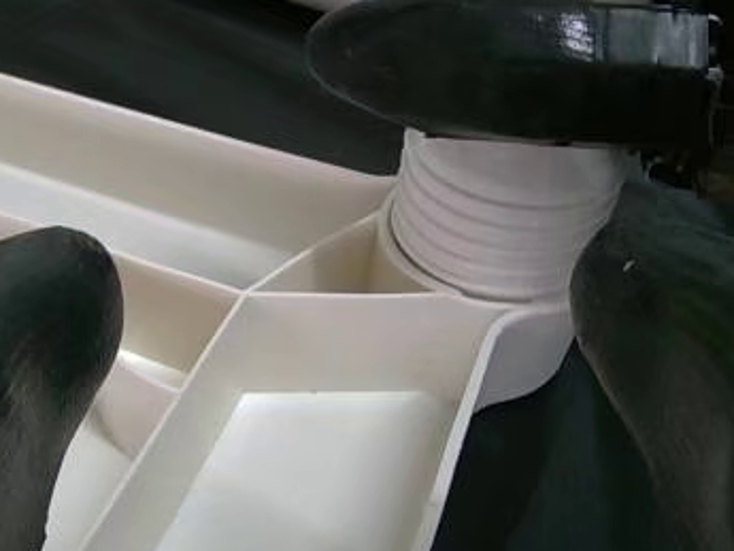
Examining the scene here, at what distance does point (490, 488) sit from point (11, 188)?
15.8cm

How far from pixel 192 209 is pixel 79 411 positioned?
0.155 meters

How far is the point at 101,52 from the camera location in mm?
326

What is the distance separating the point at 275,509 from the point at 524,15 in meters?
0.103

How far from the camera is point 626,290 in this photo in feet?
0.305

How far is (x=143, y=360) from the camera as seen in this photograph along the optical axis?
20.0cm

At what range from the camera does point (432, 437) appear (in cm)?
18.6

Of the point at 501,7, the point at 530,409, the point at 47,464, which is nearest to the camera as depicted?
the point at 47,464

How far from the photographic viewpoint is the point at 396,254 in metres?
0.199

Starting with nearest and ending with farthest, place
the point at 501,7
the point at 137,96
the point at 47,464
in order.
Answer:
the point at 47,464
the point at 501,7
the point at 137,96

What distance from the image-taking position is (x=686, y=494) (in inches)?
3.24

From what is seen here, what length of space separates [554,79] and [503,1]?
0.016m

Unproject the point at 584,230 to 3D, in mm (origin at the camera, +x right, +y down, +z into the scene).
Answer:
(45, -10, 185)

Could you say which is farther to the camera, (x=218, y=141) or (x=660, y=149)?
(x=218, y=141)

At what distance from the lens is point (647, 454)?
0.091 m

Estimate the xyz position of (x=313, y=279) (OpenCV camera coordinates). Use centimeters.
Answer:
(-1.2, 0.1, 20.4)

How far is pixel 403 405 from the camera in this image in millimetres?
192

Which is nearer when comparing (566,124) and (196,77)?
(566,124)

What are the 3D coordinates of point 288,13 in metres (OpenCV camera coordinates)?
(-0.032, -0.109, 0.354)

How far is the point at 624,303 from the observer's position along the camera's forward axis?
9.3 cm

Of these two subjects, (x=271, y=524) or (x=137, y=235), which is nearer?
(x=271, y=524)

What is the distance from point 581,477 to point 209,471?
83 millimetres

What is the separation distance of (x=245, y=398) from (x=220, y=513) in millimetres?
28
